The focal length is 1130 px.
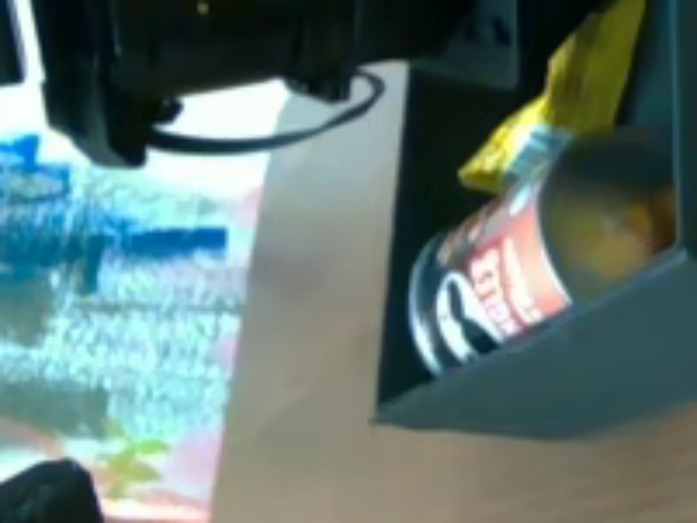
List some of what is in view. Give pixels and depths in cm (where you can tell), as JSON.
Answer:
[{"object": "brown pack", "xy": [525, 264], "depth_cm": 32.1}, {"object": "yellow pack", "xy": [573, 67]}]

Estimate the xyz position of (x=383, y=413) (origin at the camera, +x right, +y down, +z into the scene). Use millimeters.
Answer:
(14, 50, 389)

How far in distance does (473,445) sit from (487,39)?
23.0cm

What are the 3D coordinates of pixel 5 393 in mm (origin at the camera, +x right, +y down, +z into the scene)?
(-341, 131, 1315)

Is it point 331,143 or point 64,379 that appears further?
point 64,379

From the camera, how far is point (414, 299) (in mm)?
386

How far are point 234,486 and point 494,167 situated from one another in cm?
59.8

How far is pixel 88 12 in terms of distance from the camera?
285 millimetres

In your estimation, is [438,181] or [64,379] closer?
[438,181]

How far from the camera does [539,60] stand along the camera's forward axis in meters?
0.33

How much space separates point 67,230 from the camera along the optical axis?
54.06 inches

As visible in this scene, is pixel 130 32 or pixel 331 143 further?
pixel 331 143

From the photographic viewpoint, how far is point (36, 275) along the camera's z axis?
1356 millimetres

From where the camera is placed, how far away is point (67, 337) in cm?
134.2

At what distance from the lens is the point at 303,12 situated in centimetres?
30.4

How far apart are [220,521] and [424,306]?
2.100 ft

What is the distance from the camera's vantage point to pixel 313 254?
86.6 cm

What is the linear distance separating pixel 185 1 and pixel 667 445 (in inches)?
7.83
